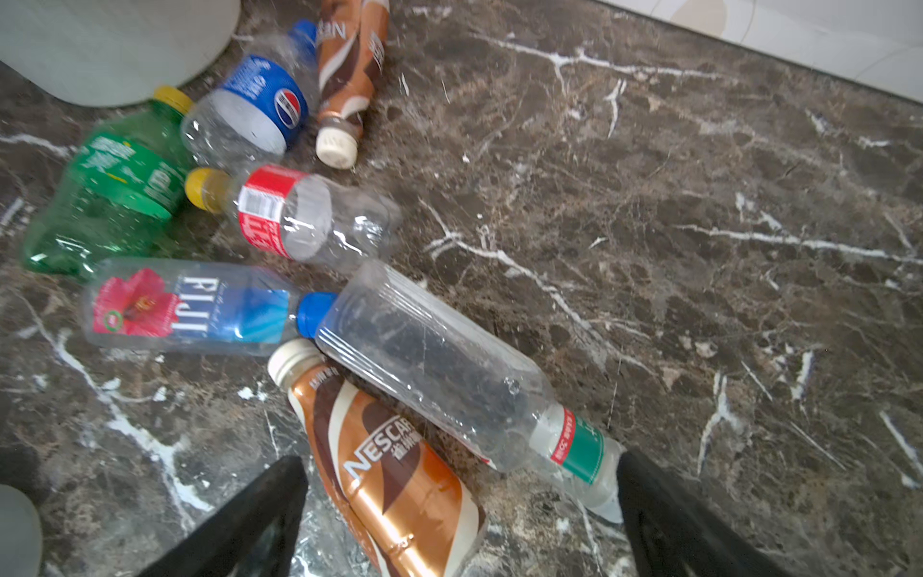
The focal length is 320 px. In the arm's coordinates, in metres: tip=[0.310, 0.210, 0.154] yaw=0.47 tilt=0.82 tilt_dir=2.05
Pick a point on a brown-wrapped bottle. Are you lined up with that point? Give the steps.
Brown-wrapped bottle: pixel (399, 489)
Spot straight below the gripper: (460, 443)
Offset right in the picture ≈ -0.031 m
Offset up in the picture ≈ -0.020 m
Picture right, in the arm's axes = (cos(yaw), sin(yaw)) = (cos(0.47), sin(0.47)) = (0.892, 0.453)
Picture up, in the arm's axes = (-sin(yaw), cos(yaw)) = (-0.453, 0.892)
Move = offset right × picture right + offset up × picture up = -0.031 × (0.892, 0.453) + (-0.020) × (-0.453, 0.892) = (-0.019, -0.032) m
New position = tip + move = (0.310, 0.210) + (-0.019, -0.032) = (0.291, 0.178) m
Length of the move = √((-0.019)² + (-0.032)²) = 0.037 m
Lined up (within 0.02 m)? 0.037 ≥ 0.02, so no
